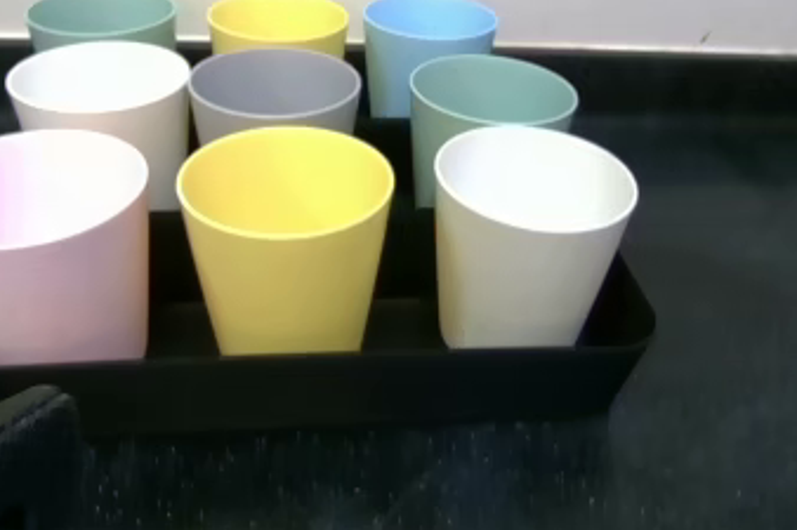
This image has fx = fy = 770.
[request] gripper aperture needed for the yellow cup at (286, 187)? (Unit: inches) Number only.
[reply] 2.5
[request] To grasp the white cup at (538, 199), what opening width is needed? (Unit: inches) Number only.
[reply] 2.5
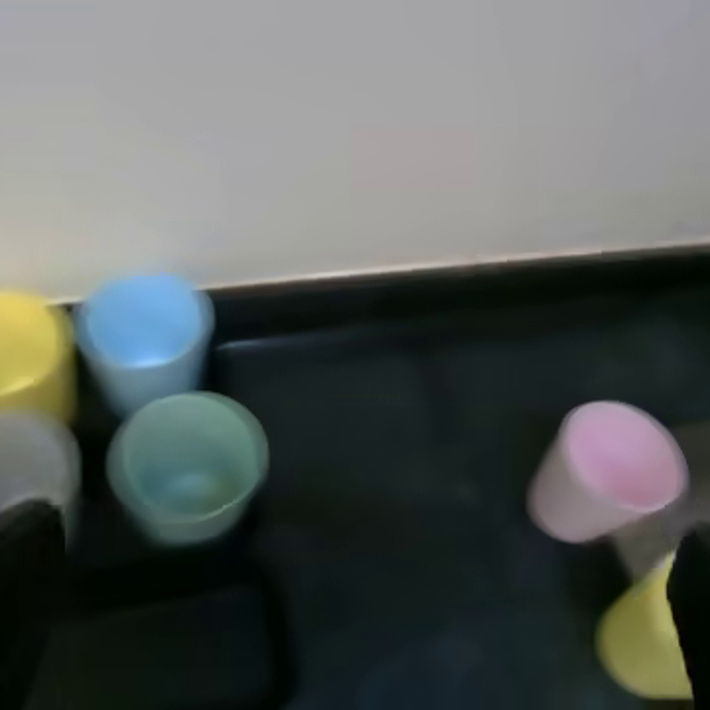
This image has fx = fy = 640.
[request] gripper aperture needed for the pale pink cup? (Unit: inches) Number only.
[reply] 4.0
